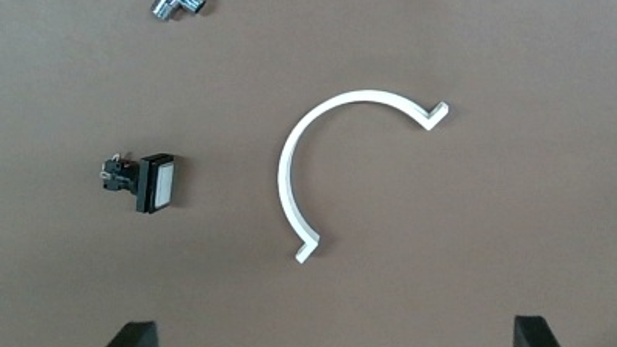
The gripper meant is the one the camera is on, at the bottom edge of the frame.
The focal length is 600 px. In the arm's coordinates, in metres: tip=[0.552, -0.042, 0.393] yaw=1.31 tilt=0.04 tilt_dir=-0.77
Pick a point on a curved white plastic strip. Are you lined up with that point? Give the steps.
Curved white plastic strip: pixel (363, 96)
Spot straight below the gripper: (375, 117)
Offset right in the picture ≈ -0.010 m
Offset up in the picture ≈ 0.021 m
Picture right, in the arm's axes = (cos(yaw), sin(yaw)) = (cos(1.31), sin(1.31)) = (0.258, 0.966)
Picture up, in the arm's axes = (-sin(yaw), cos(yaw)) = (-0.966, 0.258)
Move = offset right × picture right + offset up × picture up = -0.010 × (0.258, 0.966) + 0.021 × (-0.966, 0.258) = (-0.023, -0.004) m
Goal = tip + move = (0.552, -0.042) + (-0.023, -0.004) = (0.529, -0.046) m
Distance to move = √((-0.023)² + (-0.004)²) = 0.023 m
Lined up (within 0.02 m)? 0.023 ≥ 0.02, so no
